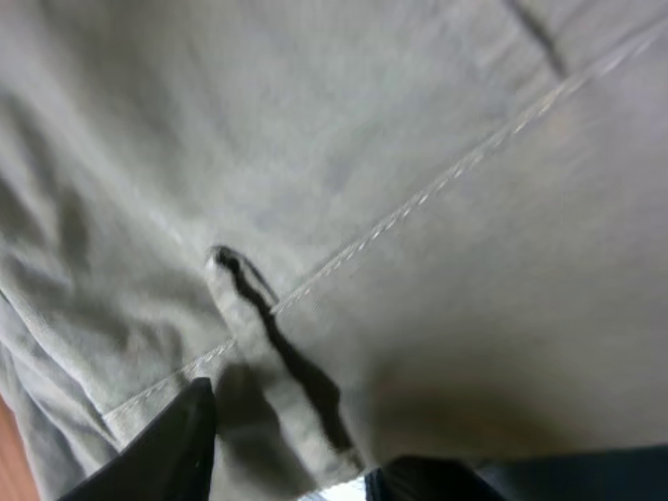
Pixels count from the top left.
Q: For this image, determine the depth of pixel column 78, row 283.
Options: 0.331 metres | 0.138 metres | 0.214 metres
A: 0.138 metres
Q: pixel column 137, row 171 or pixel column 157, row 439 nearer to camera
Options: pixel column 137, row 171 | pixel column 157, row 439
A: pixel column 157, row 439
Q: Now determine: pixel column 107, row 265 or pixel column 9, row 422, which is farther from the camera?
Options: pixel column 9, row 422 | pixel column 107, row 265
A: pixel column 9, row 422
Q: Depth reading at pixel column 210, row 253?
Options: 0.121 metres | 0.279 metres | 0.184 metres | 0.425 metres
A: 0.121 metres
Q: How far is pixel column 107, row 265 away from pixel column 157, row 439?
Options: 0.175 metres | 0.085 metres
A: 0.085 metres
